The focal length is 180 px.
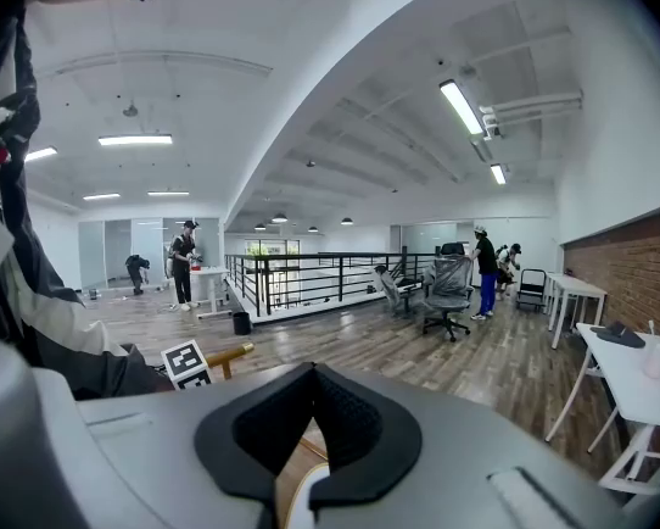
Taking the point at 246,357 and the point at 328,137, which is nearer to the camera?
the point at 246,357

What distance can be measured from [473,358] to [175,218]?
727.7 centimetres

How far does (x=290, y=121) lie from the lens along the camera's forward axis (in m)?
1.269

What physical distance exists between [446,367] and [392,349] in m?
0.591

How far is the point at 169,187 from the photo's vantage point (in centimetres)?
425.4

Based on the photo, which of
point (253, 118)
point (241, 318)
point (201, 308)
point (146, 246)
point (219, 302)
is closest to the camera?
point (241, 318)

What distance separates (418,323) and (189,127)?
5.057m

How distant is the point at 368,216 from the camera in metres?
6.116

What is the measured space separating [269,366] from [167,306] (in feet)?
10.154

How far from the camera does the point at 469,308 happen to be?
3.076m

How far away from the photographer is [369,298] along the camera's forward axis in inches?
150.15

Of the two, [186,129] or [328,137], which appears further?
[328,137]

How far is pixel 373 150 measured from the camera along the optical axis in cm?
388.5

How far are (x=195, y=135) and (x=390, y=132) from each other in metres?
3.681

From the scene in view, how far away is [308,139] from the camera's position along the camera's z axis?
343.2 centimetres

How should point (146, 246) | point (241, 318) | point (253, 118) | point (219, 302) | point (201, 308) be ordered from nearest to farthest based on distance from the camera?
point (241, 318) < point (253, 118) < point (201, 308) < point (219, 302) < point (146, 246)

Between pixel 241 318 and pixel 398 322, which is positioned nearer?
pixel 241 318

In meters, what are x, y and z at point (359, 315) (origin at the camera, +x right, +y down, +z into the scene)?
(0.504, 0.839, 2.990)

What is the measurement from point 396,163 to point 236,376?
5364mm

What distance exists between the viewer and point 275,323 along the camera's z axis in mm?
2564

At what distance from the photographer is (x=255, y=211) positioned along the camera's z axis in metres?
5.138

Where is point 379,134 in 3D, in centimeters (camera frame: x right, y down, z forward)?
(102.6, -261.7, 327.5)

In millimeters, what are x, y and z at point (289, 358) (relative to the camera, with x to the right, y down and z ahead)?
(-401, 948, 1681)
